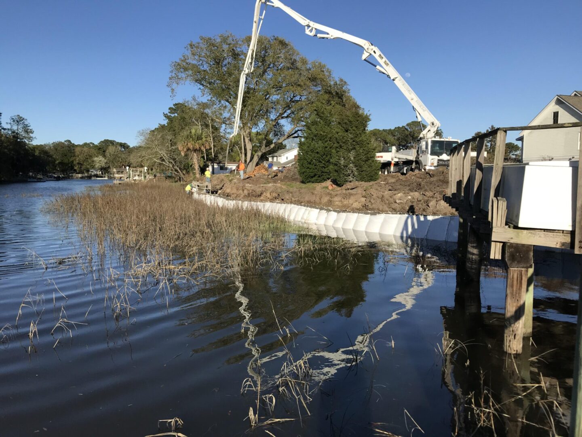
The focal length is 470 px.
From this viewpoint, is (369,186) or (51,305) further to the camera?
(369,186)

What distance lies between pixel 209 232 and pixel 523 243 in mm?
10279

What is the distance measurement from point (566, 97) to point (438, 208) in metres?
18.3

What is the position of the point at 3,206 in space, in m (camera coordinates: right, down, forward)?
(-16.45, -0.68, 26.58)

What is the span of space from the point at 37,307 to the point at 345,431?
214 inches

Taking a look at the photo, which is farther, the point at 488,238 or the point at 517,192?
the point at 488,238

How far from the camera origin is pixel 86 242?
12.8m

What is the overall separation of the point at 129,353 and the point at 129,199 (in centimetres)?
1618

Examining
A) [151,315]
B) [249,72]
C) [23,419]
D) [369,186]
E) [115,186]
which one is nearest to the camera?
[23,419]

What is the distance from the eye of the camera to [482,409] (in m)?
3.96

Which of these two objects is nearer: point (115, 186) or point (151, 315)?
point (151, 315)

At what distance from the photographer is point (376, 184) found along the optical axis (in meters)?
22.0

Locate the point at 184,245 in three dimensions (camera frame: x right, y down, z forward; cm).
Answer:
(-280, 72, 1225)

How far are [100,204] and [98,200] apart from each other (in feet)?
7.44

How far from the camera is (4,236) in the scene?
15016 millimetres

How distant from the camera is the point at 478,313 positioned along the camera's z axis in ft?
22.9

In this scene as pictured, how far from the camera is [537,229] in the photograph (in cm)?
480

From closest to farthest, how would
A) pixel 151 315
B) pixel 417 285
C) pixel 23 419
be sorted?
pixel 23 419
pixel 151 315
pixel 417 285

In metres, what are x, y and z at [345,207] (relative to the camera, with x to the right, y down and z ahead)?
(2.38, -0.49, 20.39)

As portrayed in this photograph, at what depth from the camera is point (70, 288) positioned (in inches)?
328

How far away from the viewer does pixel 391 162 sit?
31.0 meters

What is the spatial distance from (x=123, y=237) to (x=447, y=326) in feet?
29.6

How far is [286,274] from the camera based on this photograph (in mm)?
9641
